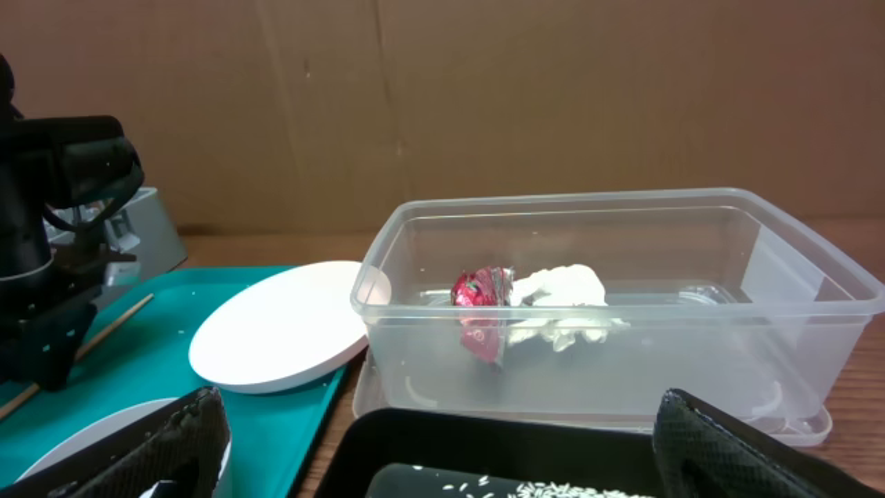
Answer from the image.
The red wrapper lies roughly 12.3 in from the fingertips.
With the gripper as reference, the teal tray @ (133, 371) sits to the left.
The approach depth from the fingertips to the teal tray is about 9.8 in.
